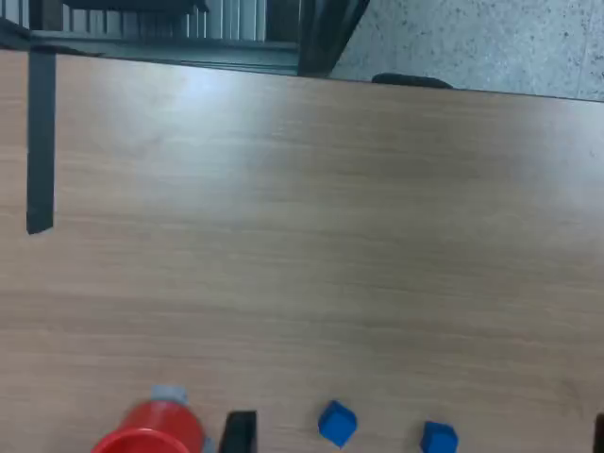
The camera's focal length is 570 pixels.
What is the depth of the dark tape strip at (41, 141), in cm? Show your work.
True span ≈ 15.4 cm
Opposite edges: (40, 231), (42, 53)
Apparent span = √((42 − 40)² + (231 − 53)²) = 178 px
Distance from the camera = focal length × true span ÷ apparent span = 570 × 15.4 ÷ 178 = 49.3 cm
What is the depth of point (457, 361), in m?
0.54
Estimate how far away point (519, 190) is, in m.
0.52
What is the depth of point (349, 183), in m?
0.52
